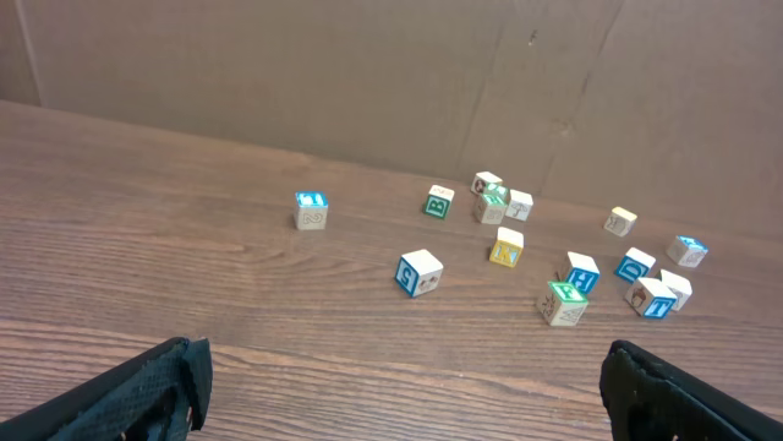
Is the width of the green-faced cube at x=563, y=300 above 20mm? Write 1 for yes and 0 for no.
1
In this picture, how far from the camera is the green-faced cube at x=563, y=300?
14.6in.
